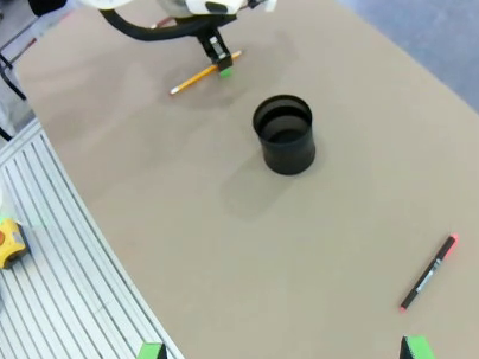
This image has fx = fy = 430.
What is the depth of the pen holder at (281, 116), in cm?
64.2
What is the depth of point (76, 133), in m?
0.734
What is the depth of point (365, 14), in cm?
190.6
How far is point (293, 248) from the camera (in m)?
0.620
